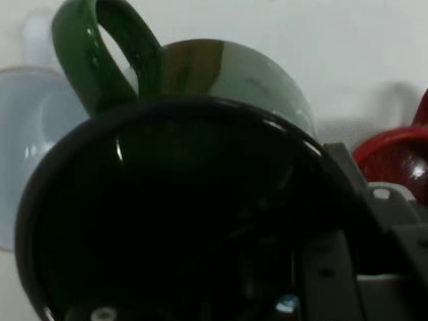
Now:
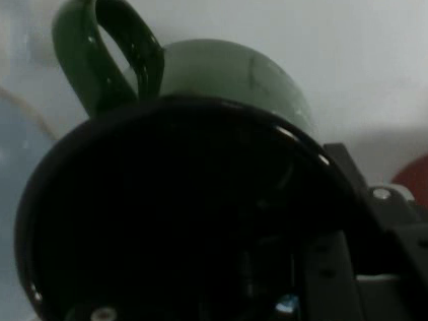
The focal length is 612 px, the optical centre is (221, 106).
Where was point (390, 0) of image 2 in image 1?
[334, 29]
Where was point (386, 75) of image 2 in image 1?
[334, 82]
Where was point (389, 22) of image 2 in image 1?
[334, 44]
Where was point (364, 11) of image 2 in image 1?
[316, 37]
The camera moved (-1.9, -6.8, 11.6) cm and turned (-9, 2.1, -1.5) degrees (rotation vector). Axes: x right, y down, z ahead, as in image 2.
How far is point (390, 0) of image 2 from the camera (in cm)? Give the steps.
Same point in image 1: (334, 29)
Lens distortion: small
Without the rotation = (334, 29) rotated by (9, -2.1, 1.5) degrees = (317, -68)
Shift in x = 317 - 390 = -73 px
Pixels from centre = 317 - 221 = 96 px
Depth = (focal length * move right - pixels from centre * move ahead) / shift = (612 * (-1.9) - 96 * 11.6) / (-73) = (-1162.8 - 1113.6) / (-73) = -2276.4 / (-73) = 31.2 cm
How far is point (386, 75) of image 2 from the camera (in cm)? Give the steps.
Same point in image 1: (334, 82)
Lens distortion: small
Without the rotation = (334, 82) rotated by (9, -2.1, 1.5) degrees = (315, -12)
Shift in y = -12 - 75 = -87 px
Pixels from centre = -12 - 106 = -118 px
Depth = (focal length * move down - pixels from centre * move ahead) / shift = (612 * (-6.8) - (-118) * 11.6) / (-87) = (-4161.6 - (-1368.8)) / (-87) = -2792.8 / (-87) = 32.1 cm
